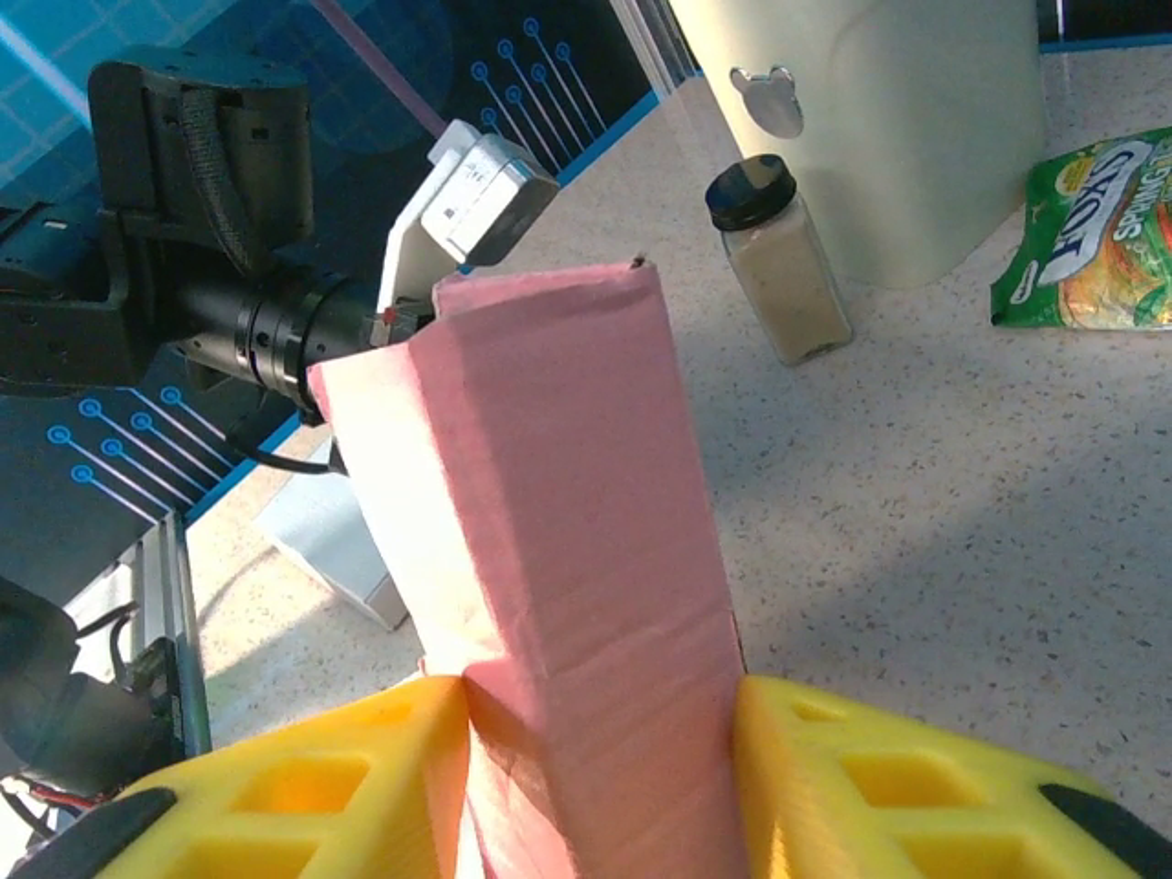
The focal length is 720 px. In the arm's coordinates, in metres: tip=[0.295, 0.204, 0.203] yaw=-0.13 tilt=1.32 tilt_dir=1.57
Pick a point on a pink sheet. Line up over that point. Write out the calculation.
Pink sheet: at (519, 444)
Spot straight below the gripper: (599, 713)
Offset right in the image ≈ 0.011 m (measured parallel to the ground, though from here the point appears left of the landing spot)
Offset up in the image ≈ 0.011 m
Image right, in the arm's axes = (cos(yaw), sin(yaw)) = (cos(-0.13), sin(-0.13)) = (0.992, -0.130)
Image up, in the arm's axes = (-sin(yaw), cos(yaw)) = (0.130, 0.992)
Move = offset right · image right + offset up · image up = 0.011 · (0.992, -0.130) + 0.011 · (0.130, 0.992) = (0.012, 0.009) m
New position = tip + move = (0.295, 0.204) + (0.012, 0.009) = (0.307, 0.213) m
Distance to move = √(0.012² + 0.009²) = 0.015 m
Lined up to begin with (within 0.02 m)? 0.015 < 0.02, so yes
